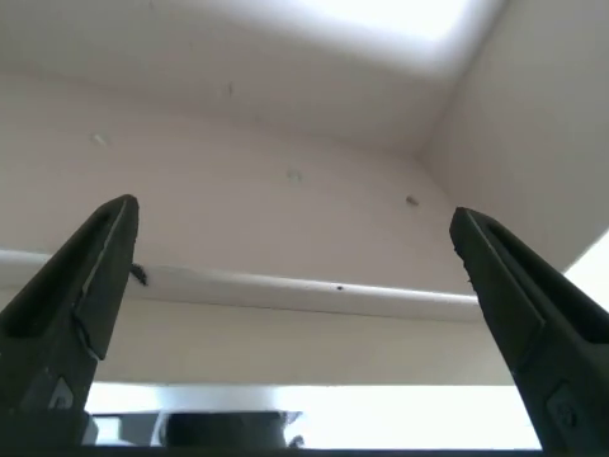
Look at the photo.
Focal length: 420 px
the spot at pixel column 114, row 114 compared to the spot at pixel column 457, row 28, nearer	The spot at pixel column 114, row 114.
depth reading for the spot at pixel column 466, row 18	0.25 m.
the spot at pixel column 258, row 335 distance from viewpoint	0.16 m.
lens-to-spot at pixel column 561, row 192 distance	0.20 m.
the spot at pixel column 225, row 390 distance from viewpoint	0.14 m.
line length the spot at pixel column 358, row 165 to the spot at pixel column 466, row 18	0.10 m.
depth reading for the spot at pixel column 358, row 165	0.26 m.
